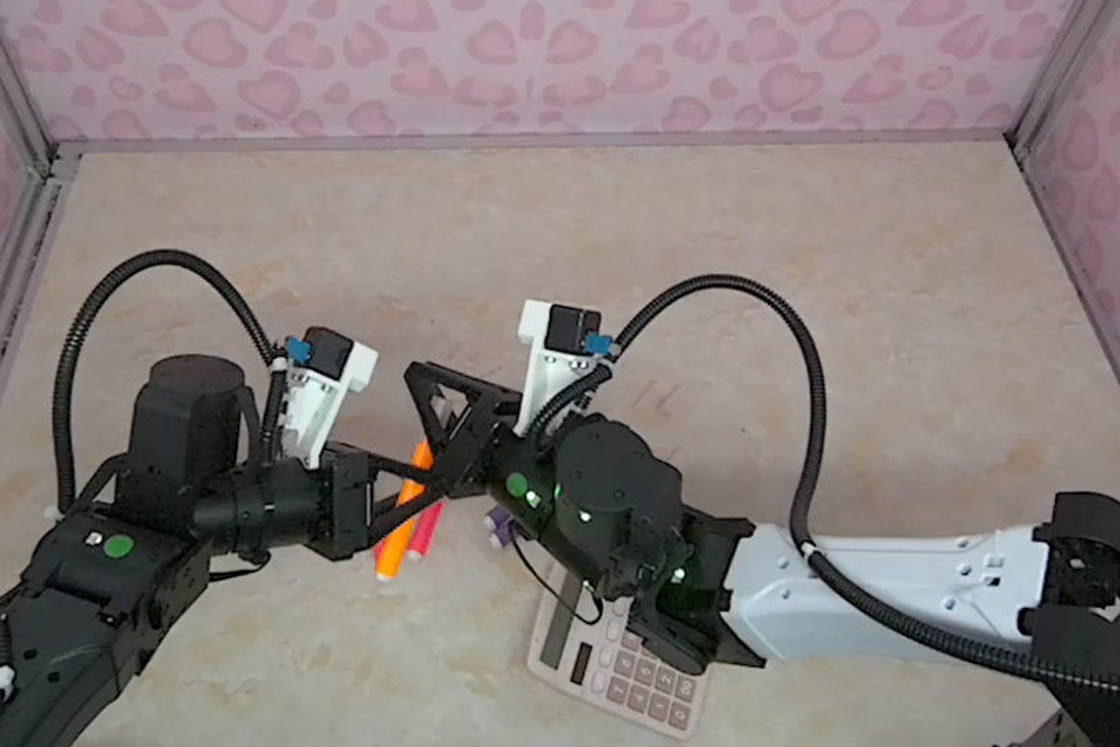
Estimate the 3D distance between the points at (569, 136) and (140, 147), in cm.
52.3
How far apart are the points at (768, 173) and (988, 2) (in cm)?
29.3
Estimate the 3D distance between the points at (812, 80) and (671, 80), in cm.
16.6
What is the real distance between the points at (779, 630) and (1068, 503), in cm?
16.9
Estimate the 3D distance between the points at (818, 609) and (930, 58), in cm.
82.2
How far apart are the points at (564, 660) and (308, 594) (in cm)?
22.6
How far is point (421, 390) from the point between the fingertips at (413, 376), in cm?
1.2
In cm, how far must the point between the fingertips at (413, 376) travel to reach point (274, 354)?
11.7
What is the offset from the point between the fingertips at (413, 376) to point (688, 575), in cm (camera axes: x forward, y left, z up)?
-13.1, -17.5, -10.2
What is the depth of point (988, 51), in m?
1.181
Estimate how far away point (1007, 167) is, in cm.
121.6
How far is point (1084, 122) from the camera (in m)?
1.164
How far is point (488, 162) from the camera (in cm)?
122.1
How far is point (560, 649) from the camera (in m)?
0.828
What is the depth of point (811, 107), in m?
1.240
